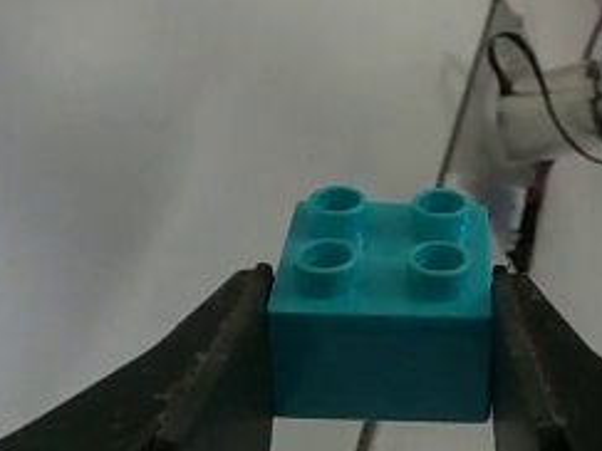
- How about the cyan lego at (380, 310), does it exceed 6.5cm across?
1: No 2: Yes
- 1
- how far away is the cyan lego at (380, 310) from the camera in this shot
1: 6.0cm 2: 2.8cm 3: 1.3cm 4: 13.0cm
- 4
